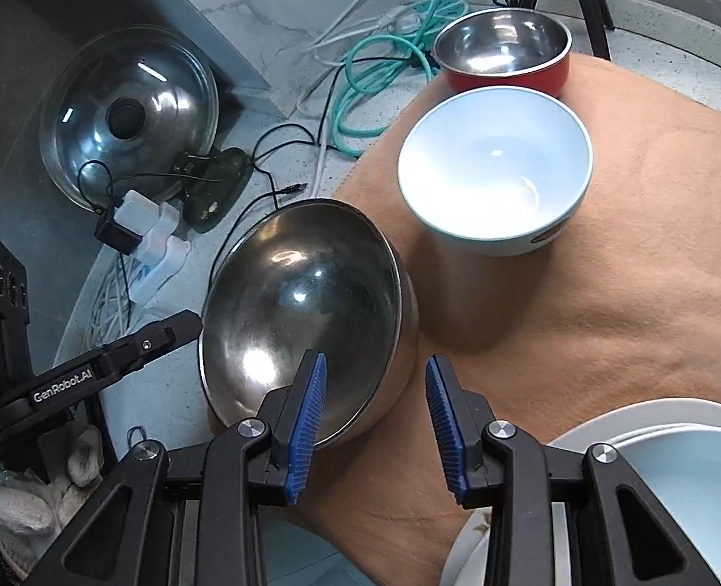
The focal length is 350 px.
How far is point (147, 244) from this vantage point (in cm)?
40.4

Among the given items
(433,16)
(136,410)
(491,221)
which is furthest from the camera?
(136,410)

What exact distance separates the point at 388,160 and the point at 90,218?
0.609 meters

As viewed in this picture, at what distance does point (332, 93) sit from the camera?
0.417 metres

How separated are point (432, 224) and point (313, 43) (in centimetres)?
40.7

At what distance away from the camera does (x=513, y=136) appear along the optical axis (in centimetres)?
19.1

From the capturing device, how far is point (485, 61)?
232 millimetres

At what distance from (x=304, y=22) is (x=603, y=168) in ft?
1.399

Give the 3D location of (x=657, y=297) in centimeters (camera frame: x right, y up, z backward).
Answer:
(16.8, -0.6, -14.7)

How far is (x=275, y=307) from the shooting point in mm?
227

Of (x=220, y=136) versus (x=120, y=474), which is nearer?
(x=120, y=474)

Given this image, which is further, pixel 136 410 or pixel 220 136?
pixel 220 136

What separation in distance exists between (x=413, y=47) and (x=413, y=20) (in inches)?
3.19

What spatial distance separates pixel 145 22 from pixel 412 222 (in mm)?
522

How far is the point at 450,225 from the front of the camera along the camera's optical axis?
0.555 feet

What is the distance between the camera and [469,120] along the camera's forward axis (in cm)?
19.6

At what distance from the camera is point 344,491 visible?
8.18 inches

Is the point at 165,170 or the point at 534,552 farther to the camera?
the point at 165,170

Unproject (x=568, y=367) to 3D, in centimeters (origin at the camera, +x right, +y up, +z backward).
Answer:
(11.3, -4.3, -16.6)

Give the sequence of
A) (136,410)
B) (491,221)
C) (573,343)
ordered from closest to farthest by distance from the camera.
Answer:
(573,343)
(491,221)
(136,410)

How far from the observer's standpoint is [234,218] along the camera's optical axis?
414 millimetres

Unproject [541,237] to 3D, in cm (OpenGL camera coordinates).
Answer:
(8.5, 2.5, -14.9)

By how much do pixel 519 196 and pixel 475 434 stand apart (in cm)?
17.1
